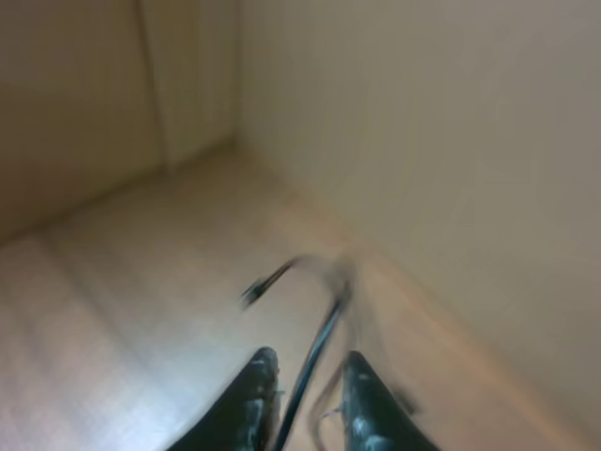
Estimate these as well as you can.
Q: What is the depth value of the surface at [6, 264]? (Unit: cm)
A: 43 centimeters
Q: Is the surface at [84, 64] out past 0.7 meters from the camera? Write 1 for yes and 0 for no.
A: 0
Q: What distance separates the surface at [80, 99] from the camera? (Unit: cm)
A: 40 centimeters
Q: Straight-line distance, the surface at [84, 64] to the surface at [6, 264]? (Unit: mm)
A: 224 millimeters
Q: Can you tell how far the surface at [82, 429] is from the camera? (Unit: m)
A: 0.34 meters
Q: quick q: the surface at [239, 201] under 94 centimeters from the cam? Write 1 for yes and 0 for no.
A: 1
